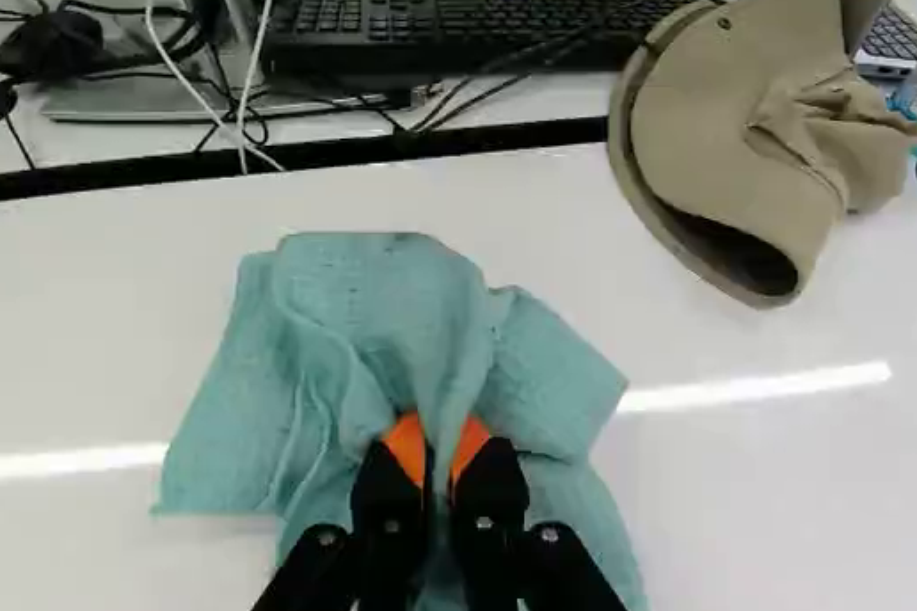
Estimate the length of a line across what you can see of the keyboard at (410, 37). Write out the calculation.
Actual span ≈ 32.3 cm
Edge pixels: (265, 39), (645, 34)
Span in the image = √((645 − 265)² + (39 − 34)²) = 380 px
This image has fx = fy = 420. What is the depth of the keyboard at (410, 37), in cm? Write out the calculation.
Depth = focal length × actual span / span in the image = 420 × 32.3 / 380 = 35.7 cm
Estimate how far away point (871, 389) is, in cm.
23.1
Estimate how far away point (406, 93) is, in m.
0.35
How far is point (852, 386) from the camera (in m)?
0.23
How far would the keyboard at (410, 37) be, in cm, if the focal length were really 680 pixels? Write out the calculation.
Depth = focal length × actual span / span in the image = 680 × 32.3 / 380 = 57.8 cm
